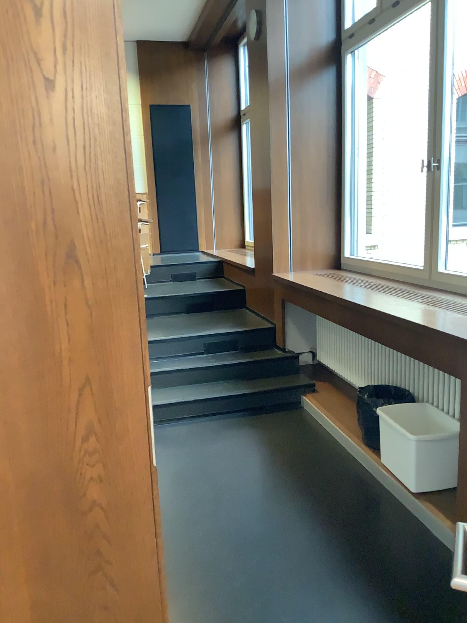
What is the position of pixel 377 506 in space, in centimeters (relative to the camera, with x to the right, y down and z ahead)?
(73, 102, 263)

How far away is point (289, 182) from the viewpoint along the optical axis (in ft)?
14.4

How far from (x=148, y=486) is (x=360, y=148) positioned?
3.81 meters

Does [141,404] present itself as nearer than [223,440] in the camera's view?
Yes

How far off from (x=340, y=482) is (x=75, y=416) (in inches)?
79.9

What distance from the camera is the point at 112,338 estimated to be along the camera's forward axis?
4.05 feet

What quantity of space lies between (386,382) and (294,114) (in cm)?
235

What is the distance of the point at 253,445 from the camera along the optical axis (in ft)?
11.1

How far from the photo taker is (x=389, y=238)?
15.7 feet

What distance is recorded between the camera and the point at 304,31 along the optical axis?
419 centimetres

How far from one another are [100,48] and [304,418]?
3.11 meters

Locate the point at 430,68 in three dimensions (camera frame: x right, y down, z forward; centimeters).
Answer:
(118, -141, 308)

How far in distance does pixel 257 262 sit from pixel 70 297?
3.49m

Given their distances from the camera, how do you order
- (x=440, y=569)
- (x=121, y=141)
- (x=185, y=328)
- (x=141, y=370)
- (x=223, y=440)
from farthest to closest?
(x=185, y=328), (x=223, y=440), (x=440, y=569), (x=141, y=370), (x=121, y=141)

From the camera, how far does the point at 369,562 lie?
7.27ft

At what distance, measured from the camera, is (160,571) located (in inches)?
54.9

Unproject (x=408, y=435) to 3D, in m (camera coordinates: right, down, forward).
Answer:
(0.88, 0.65, 2.58)

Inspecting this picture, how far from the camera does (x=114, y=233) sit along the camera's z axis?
118 centimetres

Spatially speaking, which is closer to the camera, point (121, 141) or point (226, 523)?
point (121, 141)

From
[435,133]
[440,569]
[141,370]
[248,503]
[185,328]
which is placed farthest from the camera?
[185,328]

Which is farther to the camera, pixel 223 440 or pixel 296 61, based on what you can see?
pixel 296 61

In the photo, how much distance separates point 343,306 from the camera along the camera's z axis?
3188 millimetres

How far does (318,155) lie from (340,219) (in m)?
0.57
